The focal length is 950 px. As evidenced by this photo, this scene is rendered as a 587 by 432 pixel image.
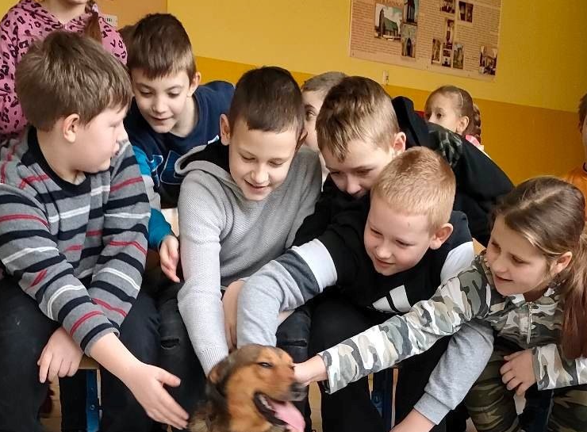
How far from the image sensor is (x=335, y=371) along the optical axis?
210 centimetres

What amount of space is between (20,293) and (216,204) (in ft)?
1.72

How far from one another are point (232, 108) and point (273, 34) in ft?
12.3

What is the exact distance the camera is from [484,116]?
7.71 metres

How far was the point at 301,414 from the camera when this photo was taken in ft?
6.56

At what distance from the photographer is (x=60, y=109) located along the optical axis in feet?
7.08

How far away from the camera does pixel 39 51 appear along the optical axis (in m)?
2.25

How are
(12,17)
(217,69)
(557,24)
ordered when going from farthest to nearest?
1. (557,24)
2. (217,69)
3. (12,17)

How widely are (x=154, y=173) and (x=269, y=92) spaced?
0.60 meters

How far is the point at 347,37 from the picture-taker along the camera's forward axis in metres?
6.48

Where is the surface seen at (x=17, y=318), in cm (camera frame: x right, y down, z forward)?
(-66, 24, 223)

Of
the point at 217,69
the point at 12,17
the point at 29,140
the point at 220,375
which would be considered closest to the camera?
the point at 220,375

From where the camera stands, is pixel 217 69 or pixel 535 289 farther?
pixel 217 69

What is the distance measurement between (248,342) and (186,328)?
0.72 feet

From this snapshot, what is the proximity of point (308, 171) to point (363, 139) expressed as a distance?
9.3 inches

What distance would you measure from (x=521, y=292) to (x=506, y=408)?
36cm

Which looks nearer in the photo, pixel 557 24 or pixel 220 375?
pixel 220 375

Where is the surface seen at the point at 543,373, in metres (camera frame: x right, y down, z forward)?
(0.59, 0.37, 2.24)

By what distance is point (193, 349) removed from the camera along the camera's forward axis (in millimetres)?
2287

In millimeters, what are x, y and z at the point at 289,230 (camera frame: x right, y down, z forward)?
(-12, 38, 2481)

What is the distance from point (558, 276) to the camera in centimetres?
217

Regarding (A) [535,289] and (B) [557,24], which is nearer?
(A) [535,289]

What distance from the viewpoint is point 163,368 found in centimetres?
226
